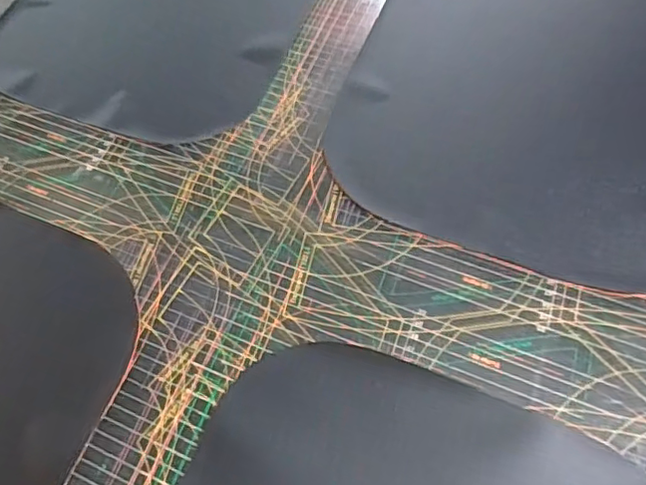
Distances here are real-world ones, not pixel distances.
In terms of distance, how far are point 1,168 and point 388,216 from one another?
0.351 m

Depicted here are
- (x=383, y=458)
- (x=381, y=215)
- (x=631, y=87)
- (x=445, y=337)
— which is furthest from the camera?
(x=631, y=87)

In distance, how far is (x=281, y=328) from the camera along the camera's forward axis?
1.405 feet

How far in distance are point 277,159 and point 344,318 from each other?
0.157 m

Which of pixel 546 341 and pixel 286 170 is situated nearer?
pixel 546 341

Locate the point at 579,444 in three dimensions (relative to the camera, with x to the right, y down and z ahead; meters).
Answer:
(0.164, 0.130, 0.397)

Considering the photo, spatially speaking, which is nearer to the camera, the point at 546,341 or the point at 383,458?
the point at 383,458

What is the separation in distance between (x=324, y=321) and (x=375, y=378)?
56mm

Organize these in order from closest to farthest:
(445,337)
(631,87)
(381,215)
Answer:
(445,337) → (381,215) → (631,87)

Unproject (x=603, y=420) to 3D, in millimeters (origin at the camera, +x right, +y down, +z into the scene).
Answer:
(184, 118, 409)

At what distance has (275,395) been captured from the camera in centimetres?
40.2

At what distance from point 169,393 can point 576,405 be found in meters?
0.282

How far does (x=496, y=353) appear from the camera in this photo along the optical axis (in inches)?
16.86

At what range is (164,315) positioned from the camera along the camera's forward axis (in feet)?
1.398

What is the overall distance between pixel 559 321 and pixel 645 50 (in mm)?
304

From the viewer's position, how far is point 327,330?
1.409ft

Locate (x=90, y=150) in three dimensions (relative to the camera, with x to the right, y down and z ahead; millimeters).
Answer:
(-217, -86, 493)

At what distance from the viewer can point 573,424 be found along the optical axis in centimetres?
40.6

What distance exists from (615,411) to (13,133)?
1.771 feet

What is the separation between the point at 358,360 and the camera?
0.415 m

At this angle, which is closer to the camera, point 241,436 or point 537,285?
point 241,436

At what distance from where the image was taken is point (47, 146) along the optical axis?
0.488m

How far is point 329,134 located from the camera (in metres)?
0.509
